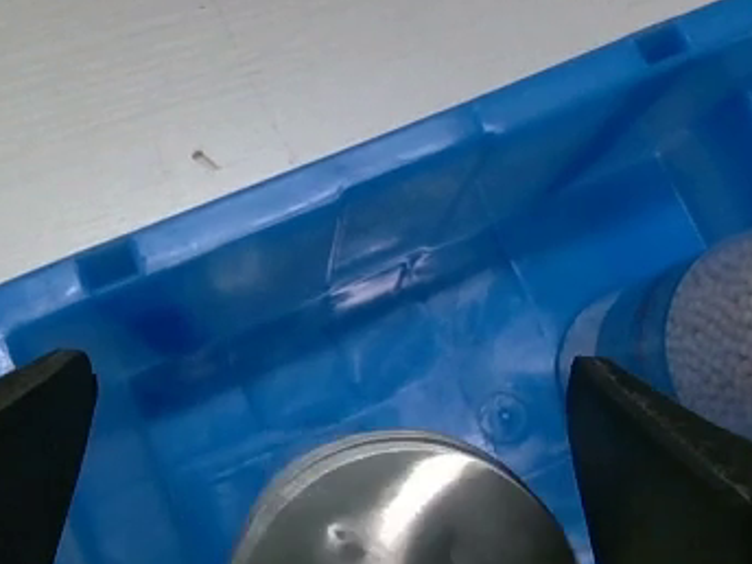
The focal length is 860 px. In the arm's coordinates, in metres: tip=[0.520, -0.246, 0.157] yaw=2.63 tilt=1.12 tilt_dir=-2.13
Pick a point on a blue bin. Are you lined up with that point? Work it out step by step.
Blue bin: pixel (398, 280)
Going straight down, the gripper lands at: (299, 425)
Offset right in the picture: about 0.034 m
Offset up in the picture: about 0.050 m
Picture right, in the arm's axes = (cos(yaw), sin(yaw)) = (cos(2.63), sin(2.63)) = (-0.872, 0.490)
Picture up, in the arm's axes = (-sin(yaw), cos(yaw)) = (-0.490, -0.872)
Move = offset right * picture right + offset up * picture up = 0.034 * (-0.872, 0.490) + 0.050 * (-0.490, -0.872) = (-0.054, -0.027) m
Target = tip + move = (0.520, -0.246) + (-0.054, -0.027) = (0.466, -0.273) m
Length of the move = sqrt((-0.054)^2 + (-0.027)^2) = 0.060 m
Lined up (within 0.02 m)? 0.060 >= 0.02, so no
